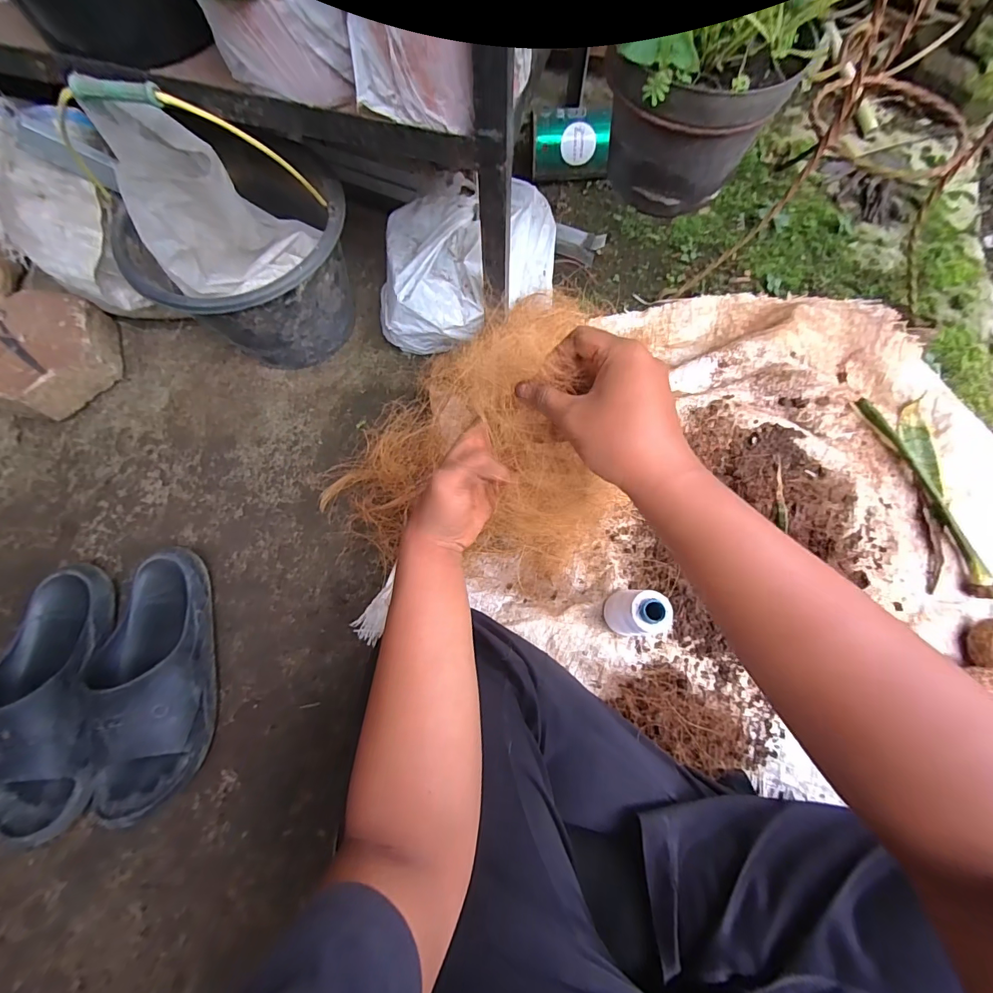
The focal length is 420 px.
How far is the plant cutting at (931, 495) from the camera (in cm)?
58.9
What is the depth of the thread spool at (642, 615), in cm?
49.9
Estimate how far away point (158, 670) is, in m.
0.470
